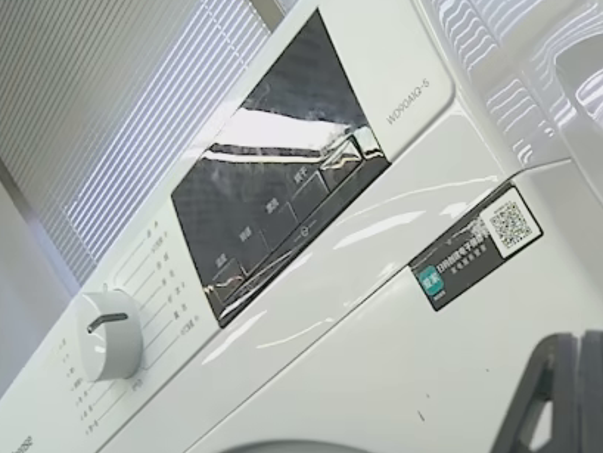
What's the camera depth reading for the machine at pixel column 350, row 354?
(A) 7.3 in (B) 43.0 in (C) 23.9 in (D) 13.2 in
(D)
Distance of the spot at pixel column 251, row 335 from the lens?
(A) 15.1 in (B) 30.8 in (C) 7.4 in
(A)
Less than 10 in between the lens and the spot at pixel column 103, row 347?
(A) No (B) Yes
(A)
